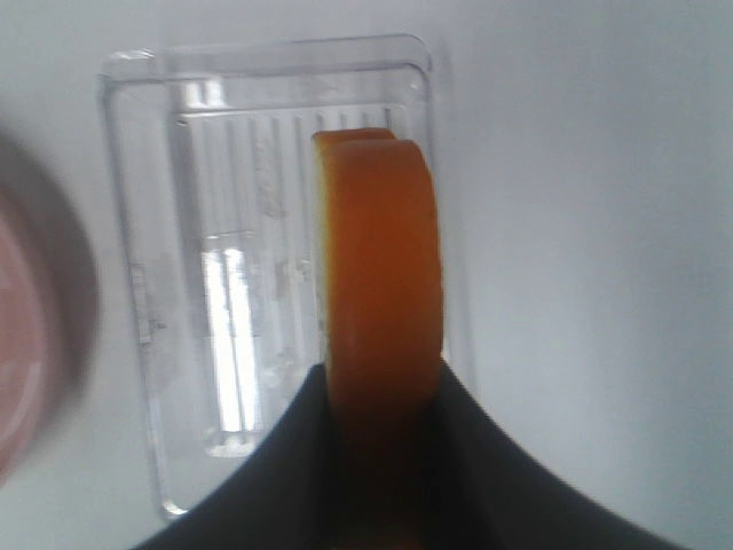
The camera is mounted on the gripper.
<question>Which is closer to where the photo was taken from, the point at column 181, row 148 or the point at column 491, row 495?</question>
<answer>The point at column 491, row 495 is closest.</answer>
<question>Tell me if the point at column 261, row 52 is nearer to the camera than 19 cm. Answer yes or no.</question>
<answer>No</answer>
<question>Say the depth of the point at column 636, row 350.</question>
<answer>Its depth is about 29.3 cm.</answer>
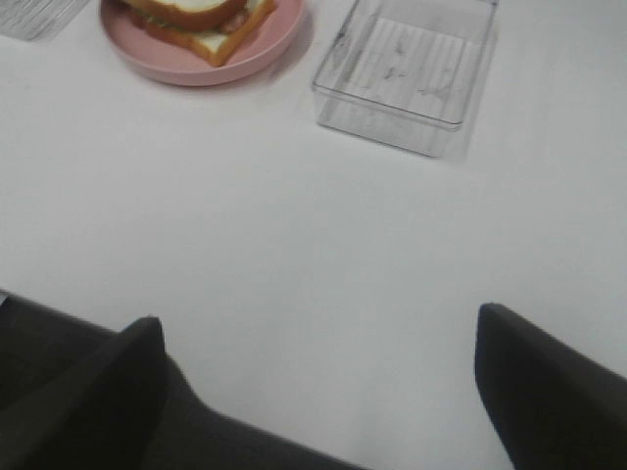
<question>Which is closer to where the photo was taken from, the point at column 347, row 375 or the point at column 136, row 367?</question>
<answer>The point at column 136, row 367 is closest.</answer>
<question>Tell me if the point at column 90, row 268 is nearer to the camera than 60 cm. Answer yes or no.</question>
<answer>Yes</answer>
<question>Say the depth of the point at column 511, row 268.</question>
<answer>Its depth is about 38.7 cm.</answer>
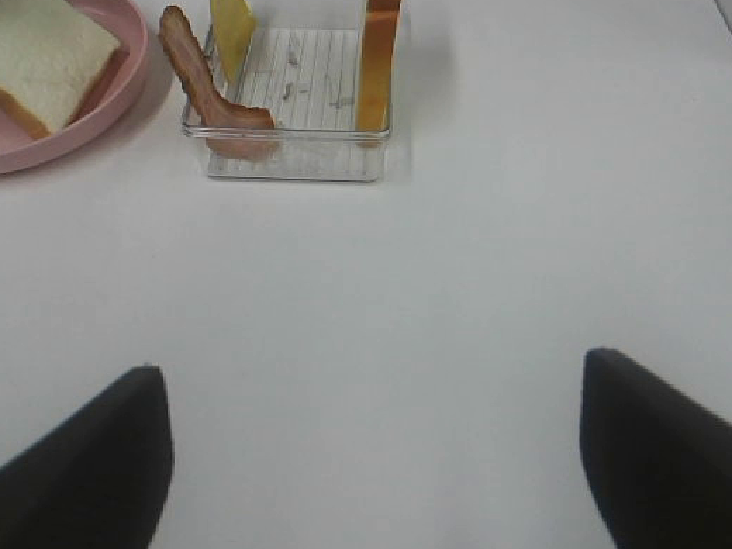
<question>Which is closer to where the photo was taken from, the point at column 93, row 273 or the point at column 19, row 473?</question>
<answer>The point at column 19, row 473 is closest.</answer>
<question>Tell me if the point at column 137, row 289 is nearer to the camera than 19 cm. Answer yes or no.</question>
<answer>No</answer>
<question>Say the depth of the point at column 33, row 285.</question>
<answer>Its depth is about 42.3 cm.</answer>
